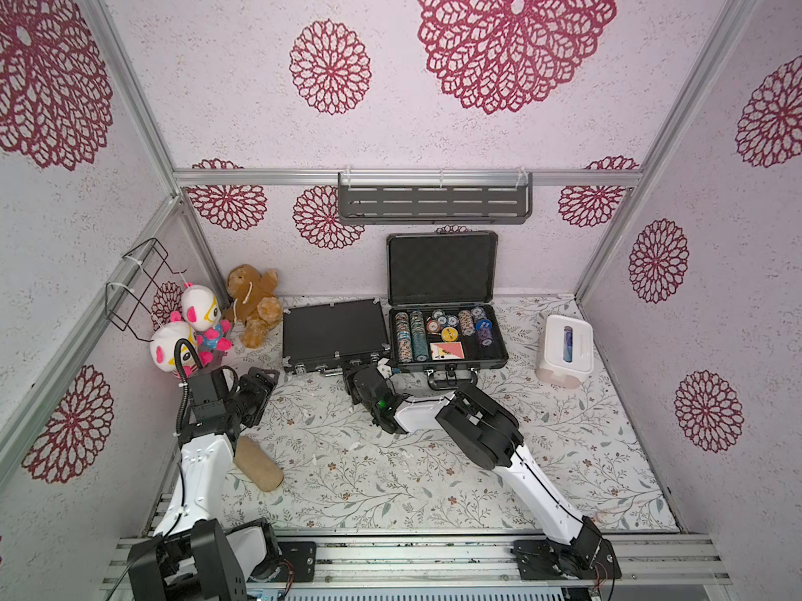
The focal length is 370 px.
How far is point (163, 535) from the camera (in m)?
0.42
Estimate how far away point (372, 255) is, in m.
1.16
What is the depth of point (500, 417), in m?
0.64
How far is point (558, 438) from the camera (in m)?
0.93
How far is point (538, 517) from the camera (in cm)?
66.0
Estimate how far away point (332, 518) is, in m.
0.81
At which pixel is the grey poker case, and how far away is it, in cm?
(445, 324), 113.7 cm
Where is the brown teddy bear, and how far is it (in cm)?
(256, 307), 101.2 cm
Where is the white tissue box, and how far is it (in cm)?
(569, 359), 98.8 cm
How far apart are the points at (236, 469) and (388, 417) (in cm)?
38.6
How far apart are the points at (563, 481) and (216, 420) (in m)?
0.76
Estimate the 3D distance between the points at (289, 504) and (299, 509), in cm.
2.6
